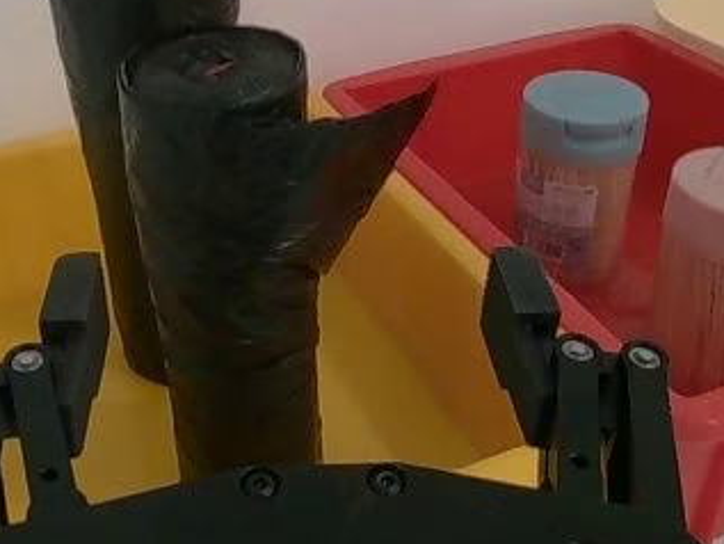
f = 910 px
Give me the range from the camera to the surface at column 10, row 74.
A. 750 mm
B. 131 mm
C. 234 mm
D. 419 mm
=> D.
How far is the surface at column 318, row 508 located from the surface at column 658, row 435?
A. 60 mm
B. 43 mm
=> A.
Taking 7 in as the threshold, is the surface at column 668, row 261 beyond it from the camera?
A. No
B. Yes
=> B.
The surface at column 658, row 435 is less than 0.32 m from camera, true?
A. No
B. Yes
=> B.
